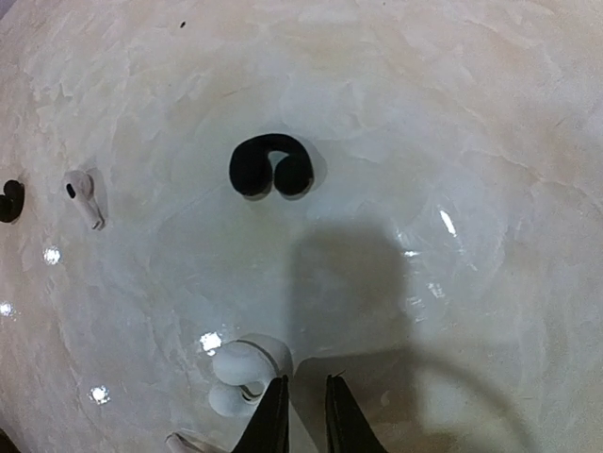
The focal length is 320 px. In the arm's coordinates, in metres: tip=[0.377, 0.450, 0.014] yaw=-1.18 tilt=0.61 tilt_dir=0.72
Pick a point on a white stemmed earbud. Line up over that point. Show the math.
White stemmed earbud: pixel (85, 199)
Spot straight below the gripper: (310, 386)
Gap right in the image ≈ -0.098 m
Gap up in the image ≈ 0.070 m
Image right, in the arm's axes = (cos(yaw), sin(yaw)) = (cos(-1.18), sin(-1.18)) = (0.381, -0.925)
Image up, in the arm's axes = (-sin(yaw), cos(yaw)) = (0.925, 0.381)
Move = gap right * image right + gap up * image up = -0.098 * (0.381, -0.925) + 0.070 * (0.925, 0.381) = (0.027, 0.117) m
Target = tip + move = (0.377, 0.450) + (0.027, 0.117) = (0.404, 0.567) m
Length of the move = sqrt(0.027^2 + 0.117^2) = 0.120 m
Lined up already (within 0.02 m)? 0.120 >= 0.02, so no
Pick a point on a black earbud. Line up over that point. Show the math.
Black earbud: pixel (270, 169)
Spot straight below the gripper: (310, 386)
Gap right in the image ≈ -0.011 m
Gap up in the image ≈ 0.073 m
Image right, in the arm's axes = (cos(yaw), sin(yaw)) = (cos(-1.18), sin(-1.18)) = (0.381, -0.925)
Image up, in the arm's axes = (-sin(yaw), cos(yaw)) = (0.925, 0.381)
Move = gap right * image right + gap up * image up = -0.011 * (0.381, -0.925) + 0.073 * (0.925, 0.381) = (0.063, 0.038) m
Target = tip + move = (0.377, 0.450) + (0.063, 0.038) = (0.440, 0.488) m
Length of the move = sqrt(0.063^2 + 0.038^2) = 0.074 m
Lined up already (within 0.02 m)? 0.074 >= 0.02, so no
